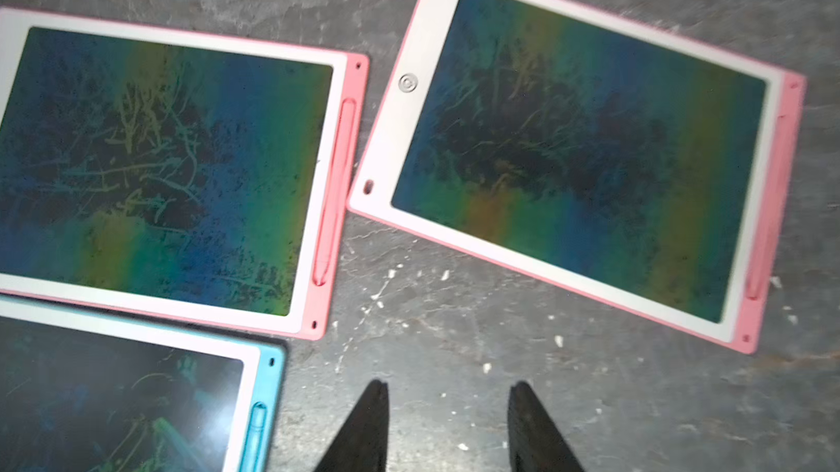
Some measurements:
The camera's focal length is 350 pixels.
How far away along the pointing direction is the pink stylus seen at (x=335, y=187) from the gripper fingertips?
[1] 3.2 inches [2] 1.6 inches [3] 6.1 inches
[3] 6.1 inches
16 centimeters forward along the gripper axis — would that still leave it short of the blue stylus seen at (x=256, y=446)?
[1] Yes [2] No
[2] No
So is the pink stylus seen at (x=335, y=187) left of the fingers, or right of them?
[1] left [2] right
[1] left
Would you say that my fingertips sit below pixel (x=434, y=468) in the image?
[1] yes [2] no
[2] no
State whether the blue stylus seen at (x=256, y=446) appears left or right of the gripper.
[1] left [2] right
[1] left
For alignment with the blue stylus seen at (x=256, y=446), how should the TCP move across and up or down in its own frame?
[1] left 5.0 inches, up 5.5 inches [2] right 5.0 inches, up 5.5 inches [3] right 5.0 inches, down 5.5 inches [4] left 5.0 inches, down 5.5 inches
[4] left 5.0 inches, down 5.5 inches
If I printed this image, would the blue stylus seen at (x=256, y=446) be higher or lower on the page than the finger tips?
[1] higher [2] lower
[2] lower
